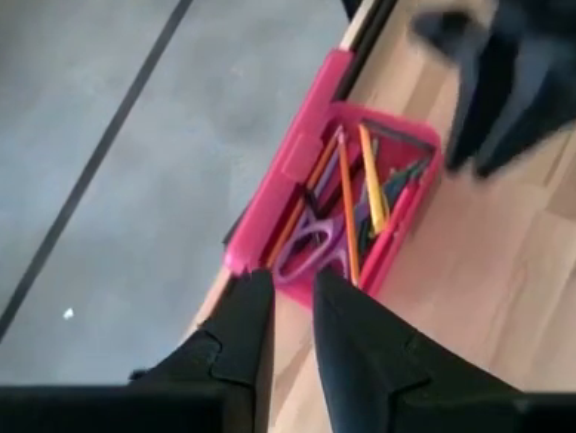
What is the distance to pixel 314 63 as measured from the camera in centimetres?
164.0

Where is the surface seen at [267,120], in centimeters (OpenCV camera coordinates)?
(-7.3, -32.6, 163.3)

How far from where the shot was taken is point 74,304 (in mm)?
1686

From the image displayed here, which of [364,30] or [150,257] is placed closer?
[364,30]

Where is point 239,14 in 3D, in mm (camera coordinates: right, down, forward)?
(-192, -789, 1850)

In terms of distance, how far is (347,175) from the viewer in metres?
0.529

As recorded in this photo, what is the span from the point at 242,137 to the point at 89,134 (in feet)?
2.414

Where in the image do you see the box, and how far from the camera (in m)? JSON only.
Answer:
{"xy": [299, 163], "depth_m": 0.396}

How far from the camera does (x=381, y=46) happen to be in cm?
58.4

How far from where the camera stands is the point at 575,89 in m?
0.265

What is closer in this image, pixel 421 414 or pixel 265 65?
pixel 421 414

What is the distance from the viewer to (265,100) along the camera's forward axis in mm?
1665

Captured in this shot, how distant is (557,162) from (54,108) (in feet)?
6.972

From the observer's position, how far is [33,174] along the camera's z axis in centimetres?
199.6

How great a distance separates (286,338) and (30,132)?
203.6 centimetres

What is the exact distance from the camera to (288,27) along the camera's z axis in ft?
5.699

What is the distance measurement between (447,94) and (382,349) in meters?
0.514

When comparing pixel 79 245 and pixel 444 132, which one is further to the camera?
pixel 79 245
